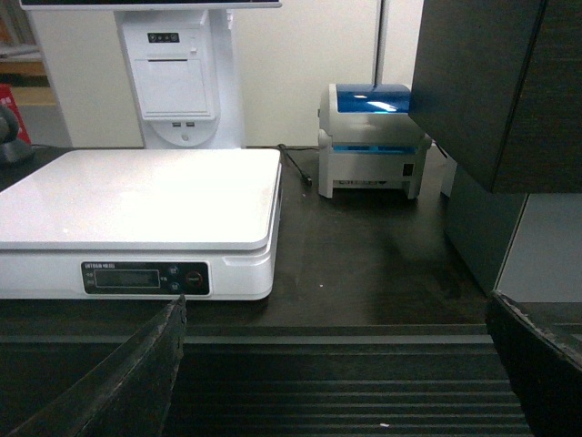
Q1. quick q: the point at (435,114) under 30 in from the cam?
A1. Yes.

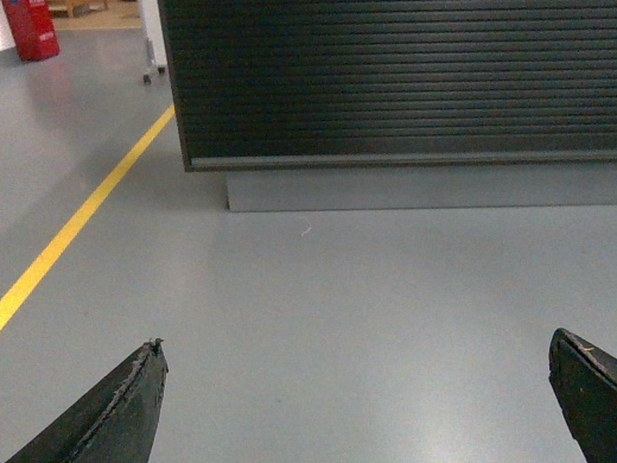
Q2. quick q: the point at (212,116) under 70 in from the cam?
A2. Yes.

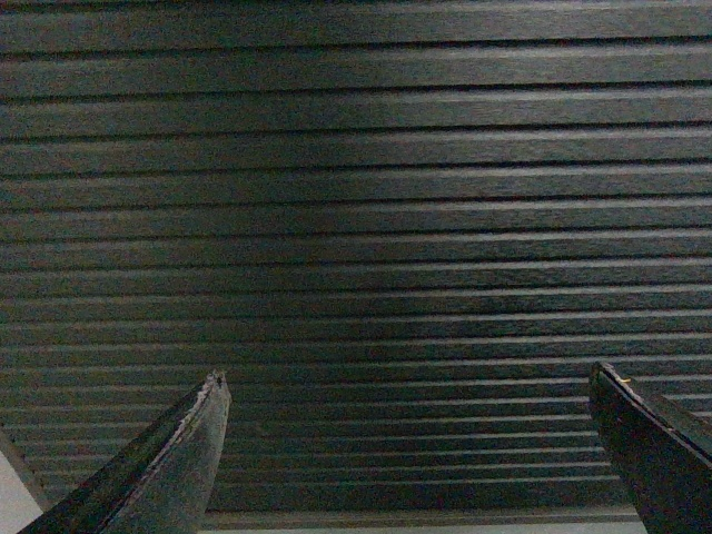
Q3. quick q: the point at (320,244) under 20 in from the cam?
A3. Yes.

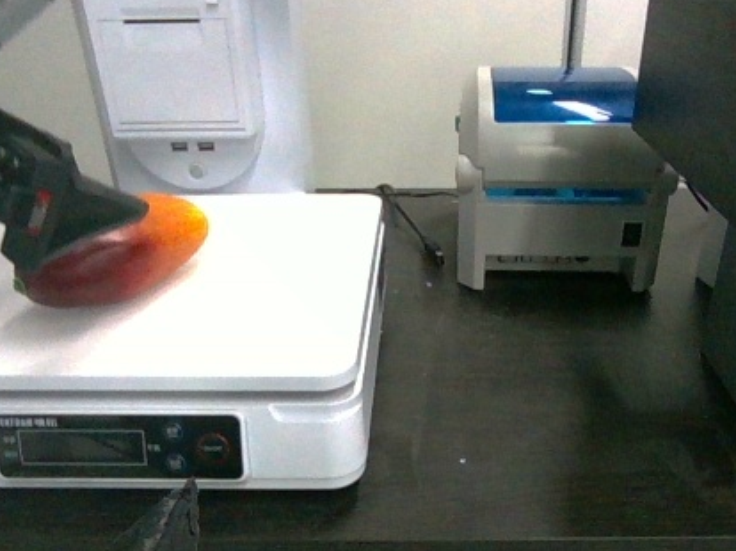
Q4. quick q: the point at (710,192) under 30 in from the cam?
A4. Yes.

